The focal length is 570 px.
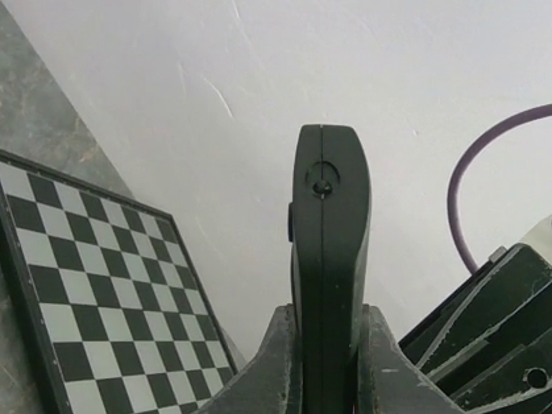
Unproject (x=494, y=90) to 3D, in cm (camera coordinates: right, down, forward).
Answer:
(28.6, -15.2, 72.6)

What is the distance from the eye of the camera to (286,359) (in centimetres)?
10.7

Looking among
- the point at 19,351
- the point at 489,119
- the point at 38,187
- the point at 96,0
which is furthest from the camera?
the point at 96,0

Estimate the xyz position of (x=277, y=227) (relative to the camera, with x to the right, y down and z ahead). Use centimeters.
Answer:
(0.4, 3.0, 80.9)

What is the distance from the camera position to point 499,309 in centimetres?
22.5

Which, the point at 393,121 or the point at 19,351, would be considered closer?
the point at 19,351

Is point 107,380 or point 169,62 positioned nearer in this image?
point 107,380

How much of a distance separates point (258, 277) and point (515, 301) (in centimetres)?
61.6

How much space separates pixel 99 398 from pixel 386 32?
543 mm

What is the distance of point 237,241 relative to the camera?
32.36 inches

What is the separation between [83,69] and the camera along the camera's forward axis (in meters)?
0.806

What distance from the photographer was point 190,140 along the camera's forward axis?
0.804 metres

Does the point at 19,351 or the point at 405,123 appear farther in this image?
the point at 405,123

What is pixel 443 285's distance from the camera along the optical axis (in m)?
0.785

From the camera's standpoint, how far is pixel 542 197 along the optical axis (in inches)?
29.23

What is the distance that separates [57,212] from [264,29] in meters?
0.356

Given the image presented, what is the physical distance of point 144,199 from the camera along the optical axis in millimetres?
828

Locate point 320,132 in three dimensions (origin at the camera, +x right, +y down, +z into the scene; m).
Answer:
(0.008, -0.013, 0.105)

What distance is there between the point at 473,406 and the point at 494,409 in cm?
1.1

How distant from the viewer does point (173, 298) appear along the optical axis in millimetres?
688

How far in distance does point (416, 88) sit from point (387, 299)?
29.6 cm

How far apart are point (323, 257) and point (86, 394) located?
43.9 centimetres

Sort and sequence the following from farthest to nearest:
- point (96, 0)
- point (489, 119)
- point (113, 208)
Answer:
point (96, 0), point (489, 119), point (113, 208)
